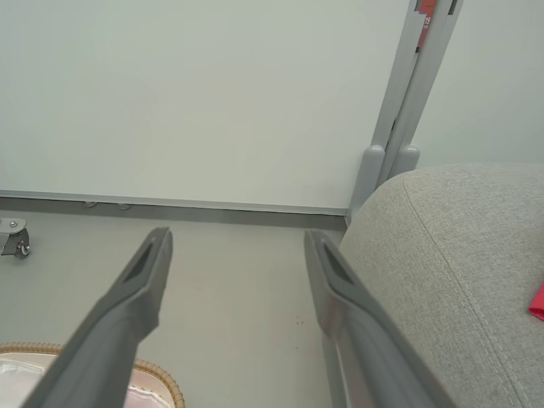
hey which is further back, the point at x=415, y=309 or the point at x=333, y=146 point at x=333, y=146
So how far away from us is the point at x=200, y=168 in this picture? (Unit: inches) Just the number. 27.2
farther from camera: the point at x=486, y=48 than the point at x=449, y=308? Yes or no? Yes
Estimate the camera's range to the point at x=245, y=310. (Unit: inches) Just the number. 24.2
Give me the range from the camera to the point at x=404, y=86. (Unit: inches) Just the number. 24.3
